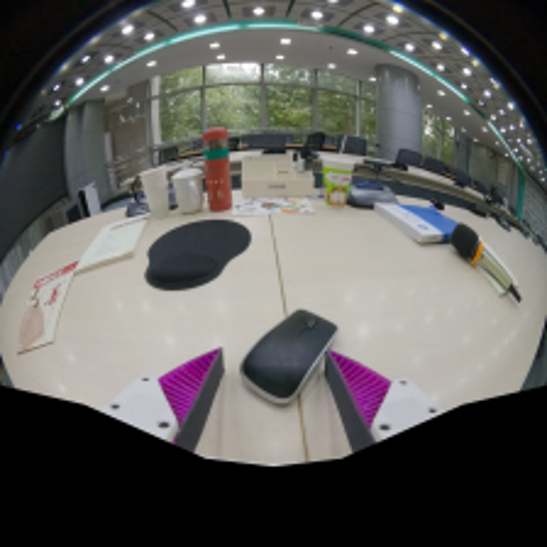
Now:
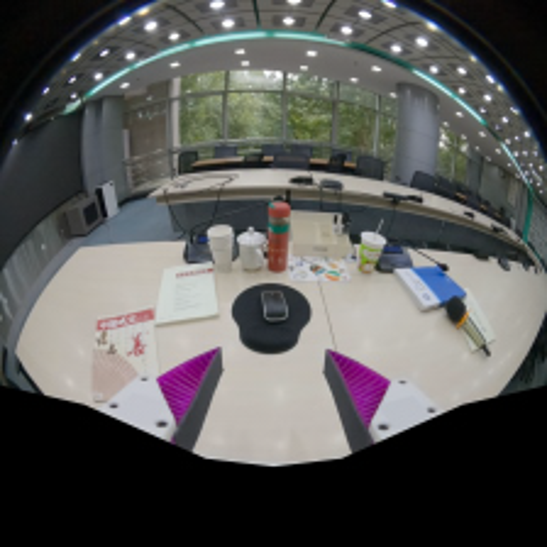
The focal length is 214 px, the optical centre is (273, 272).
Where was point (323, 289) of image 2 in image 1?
[274, 220]
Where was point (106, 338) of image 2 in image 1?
[37, 294]
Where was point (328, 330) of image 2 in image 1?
[274, 262]
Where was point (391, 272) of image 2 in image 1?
[371, 207]
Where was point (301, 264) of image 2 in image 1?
[251, 203]
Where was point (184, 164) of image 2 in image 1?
[163, 159]
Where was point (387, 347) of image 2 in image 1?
[372, 281]
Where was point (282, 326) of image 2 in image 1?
[202, 255]
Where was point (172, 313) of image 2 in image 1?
[90, 260]
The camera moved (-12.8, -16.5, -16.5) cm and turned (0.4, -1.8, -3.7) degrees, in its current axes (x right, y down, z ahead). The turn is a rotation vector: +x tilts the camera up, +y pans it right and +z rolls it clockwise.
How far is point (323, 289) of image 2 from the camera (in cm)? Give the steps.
In image 1: (274, 220)
Lens distortion: small
Corrected for the turn = (274, 220) rotated by (-0.4, 1.8, 3.7) degrees = (284, 222)
Parallax in y = 222 − 289 = -67 px
Pixels from centre = 222 − 272 = -50 px
Depth = (focal length × move down − pixels from centre × move ahead) ÷ parallax = (214 × (-16.5) − (-50) × (-16.5)) ÷ (-67) = (-3531 − 825) ÷ (-67) = -4356 ÷ (-67) = 65.0 cm
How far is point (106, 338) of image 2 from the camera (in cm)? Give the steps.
In image 1: (37, 294)
Lens distortion: too large to triangulate
Depth by eye ≈ 43.2 cm
